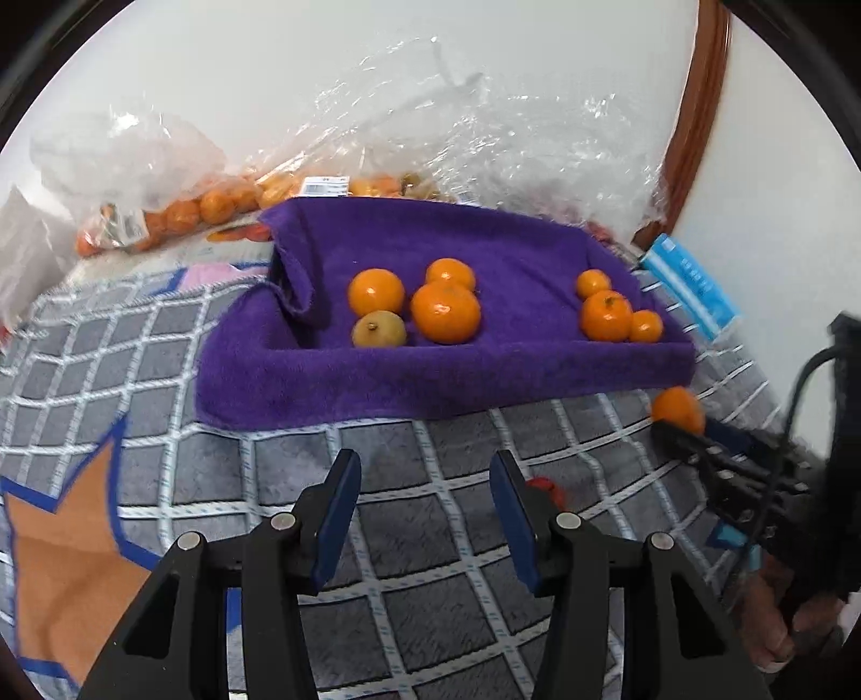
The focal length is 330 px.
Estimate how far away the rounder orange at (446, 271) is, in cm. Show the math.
Physical size ≈ 3.2 cm
Edges: (427, 268), (474, 277)
Size in the image = √((474 - 427)² + (277 - 268)²) = 48 px
Depth = focal length × physical size / size in the image = 330 × 3.2 / 48 = 22.0 cm
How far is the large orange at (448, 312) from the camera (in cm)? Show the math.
Physical size ≈ 4.0 cm
Edges: (411, 312), (480, 312)
Size in the image = 480 - 411 = 69 px
Depth = focal length × physical size / size in the image = 330 × 4.0 / 69 = 19.1 cm
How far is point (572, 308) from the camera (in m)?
0.262
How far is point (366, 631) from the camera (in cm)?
8.9
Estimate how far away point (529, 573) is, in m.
0.067
